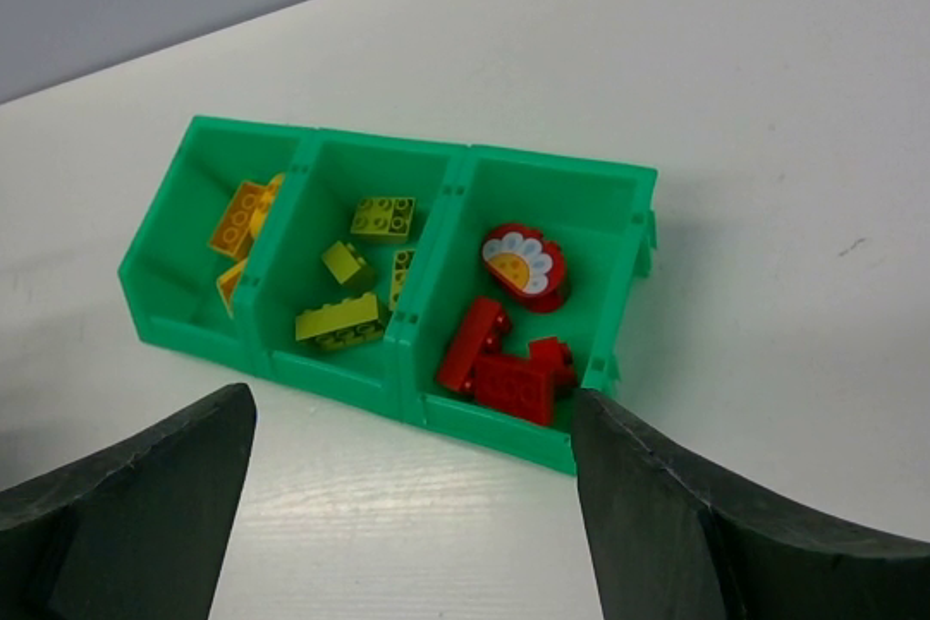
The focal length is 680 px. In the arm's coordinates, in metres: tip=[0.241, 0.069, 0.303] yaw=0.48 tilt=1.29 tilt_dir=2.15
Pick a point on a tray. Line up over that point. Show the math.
Tray: pixel (351, 383)
Spot straight below the gripper: (600, 529)
Gap right in the picture ≈ -0.145 m
Gap up in the picture ≈ 0.091 m
Picture right, in the arm's axes = (cos(yaw), sin(yaw)) = (cos(0.48), sin(0.48)) = (0.887, 0.462)
Picture up, in the arm's axes = (-sin(yaw), cos(yaw)) = (-0.462, 0.887)
Move = gap right * picture right + gap up * picture up = -0.145 * (0.887, 0.462) + 0.091 * (-0.462, 0.887) = (-0.171, 0.014) m
Target = tip + move = (0.241, 0.069) + (-0.171, 0.014) = (0.070, 0.083) m
Distance to move = sqrt((-0.171)^2 + 0.014^2) = 0.172 m
Lined up before the move (within 0.02 m)? 0.172 >= 0.02, so no
